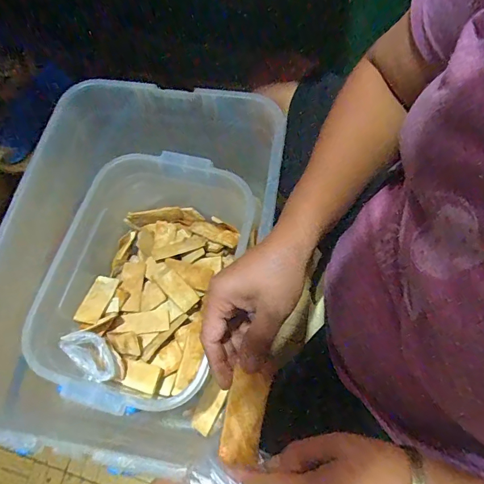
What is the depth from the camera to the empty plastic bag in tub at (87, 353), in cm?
53.9
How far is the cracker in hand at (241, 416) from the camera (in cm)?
33.1
